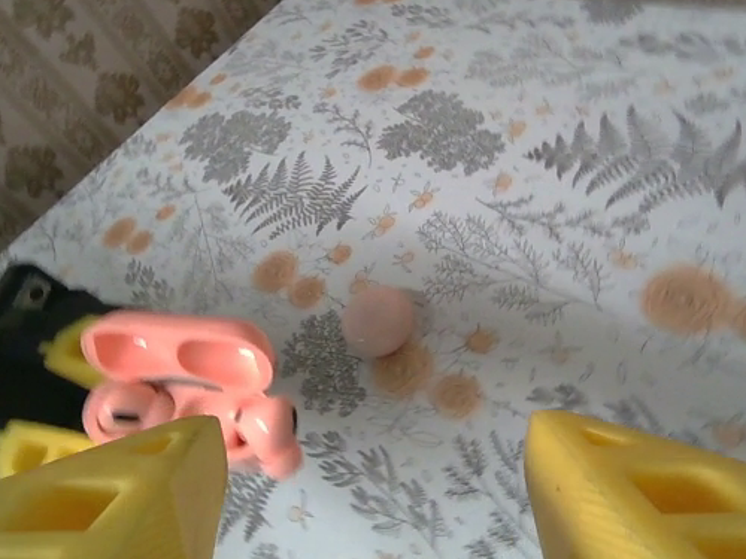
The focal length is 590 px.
1. First claim: the tiny glossy salmon-pink earbud at (133, 406) is closer to the camera than the pink disc at (379, 319). Second claim: the pink disc at (379, 319) is closer to the camera than the tiny glossy salmon-pink earbud at (133, 406). Which should be accepted, the first claim or the second claim?
The first claim.
2. When painting this scene from back to front, would the tiny glossy salmon-pink earbud at (133, 406) be painted before the pink disc at (379, 319)?
No.
3. Should someone push the tiny glossy salmon-pink earbud at (133, 406) rightward, as the camera sees it, to bring it within the gripper's reach?
Yes.
4. Filling the blank in 'the tiny glossy salmon-pink earbud at (133, 406) is to the ___ of the pink disc at (379, 319)', which word makes it true, left or right?
Left.
